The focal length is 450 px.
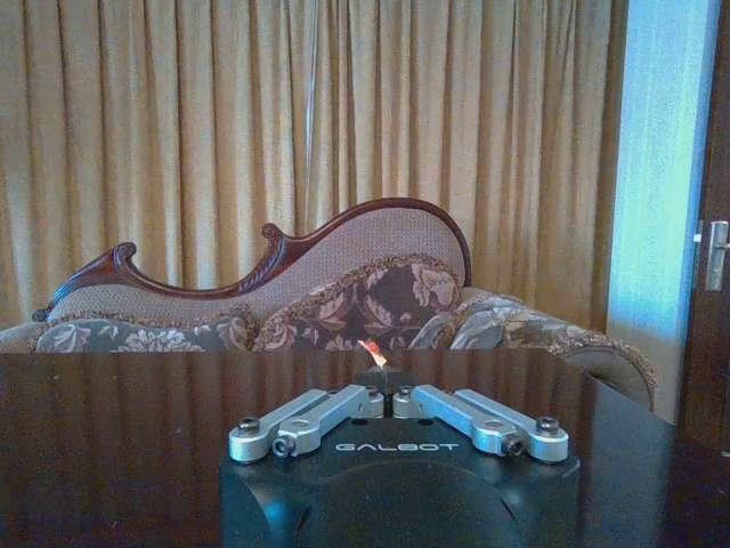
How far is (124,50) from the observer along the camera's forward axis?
82.14 inches

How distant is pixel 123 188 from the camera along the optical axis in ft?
7.082

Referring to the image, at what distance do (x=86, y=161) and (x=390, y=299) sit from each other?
5.490 feet

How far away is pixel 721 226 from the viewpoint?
1466 mm

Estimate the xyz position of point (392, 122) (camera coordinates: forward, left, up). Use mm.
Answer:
(2269, -170, 790)

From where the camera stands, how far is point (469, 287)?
5.742ft

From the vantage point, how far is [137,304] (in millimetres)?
1658

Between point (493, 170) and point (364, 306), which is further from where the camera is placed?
point (493, 170)

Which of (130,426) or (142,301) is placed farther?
(142,301)

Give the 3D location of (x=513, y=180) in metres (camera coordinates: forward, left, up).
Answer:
(2.373, -0.823, 0.516)

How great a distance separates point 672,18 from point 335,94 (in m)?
1.399

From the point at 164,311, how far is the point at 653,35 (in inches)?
85.73

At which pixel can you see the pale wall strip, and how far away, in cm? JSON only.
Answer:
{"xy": [662, 183], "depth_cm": 170.0}

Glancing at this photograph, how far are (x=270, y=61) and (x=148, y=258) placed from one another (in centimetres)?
113.7

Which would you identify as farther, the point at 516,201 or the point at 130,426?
the point at 516,201

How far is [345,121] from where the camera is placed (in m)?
2.233

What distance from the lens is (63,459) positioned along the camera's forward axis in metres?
0.347

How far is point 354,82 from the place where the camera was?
2217 millimetres
